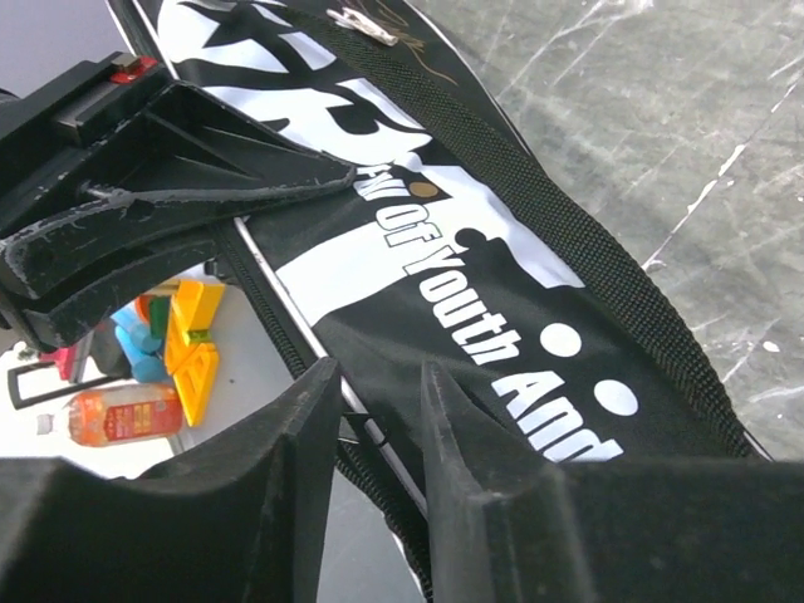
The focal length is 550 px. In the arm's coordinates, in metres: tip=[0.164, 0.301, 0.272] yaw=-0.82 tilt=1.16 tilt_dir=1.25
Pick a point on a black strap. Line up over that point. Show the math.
Black strap: pixel (548, 212)
Spot straight below the gripper: (388, 366)
Error right in the picture ≈ 0.005 m
Error up in the picture ≈ 0.053 m
Picture right, in the arm's axes = (cos(yaw), sin(yaw)) = (cos(-0.82), sin(-0.82)) = (0.682, -0.731)
Picture up, in the arm's axes = (-sin(yaw), cos(yaw)) = (0.731, 0.682)
Move = error right * picture right + error up * picture up = 0.005 * (0.682, -0.731) + 0.053 * (0.731, 0.682) = (0.042, 0.032) m
Goal = tip + move = (0.164, 0.301) + (0.042, 0.032) = (0.206, 0.333) m
Distance to move = sqrt(0.042^2 + 0.032^2) = 0.053 m
Lined up before the move (within 0.02 m)? 0.053 >= 0.02, so no
